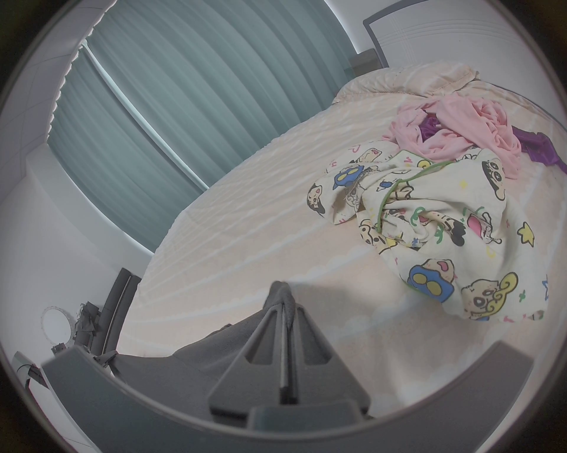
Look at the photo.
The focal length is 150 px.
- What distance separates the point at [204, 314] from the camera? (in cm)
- It's 24.6cm away.
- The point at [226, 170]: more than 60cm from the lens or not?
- yes
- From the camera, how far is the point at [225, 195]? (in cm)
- About 65.1cm.
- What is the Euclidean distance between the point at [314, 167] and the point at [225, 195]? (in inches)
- About 17.4in, straight-line.
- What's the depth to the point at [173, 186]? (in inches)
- Roughly 53.2in.
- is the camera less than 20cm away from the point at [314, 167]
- no
